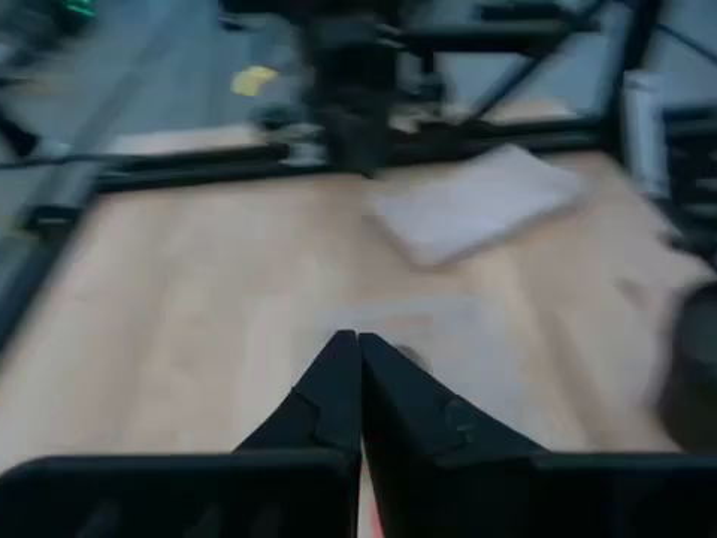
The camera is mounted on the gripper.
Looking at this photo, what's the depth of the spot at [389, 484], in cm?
About 8 cm
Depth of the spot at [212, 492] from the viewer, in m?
About 0.03 m
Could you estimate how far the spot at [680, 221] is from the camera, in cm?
About 57 cm
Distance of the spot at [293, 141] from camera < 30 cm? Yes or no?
No
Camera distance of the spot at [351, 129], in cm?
About 43 cm
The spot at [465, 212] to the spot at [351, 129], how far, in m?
About 0.22 m
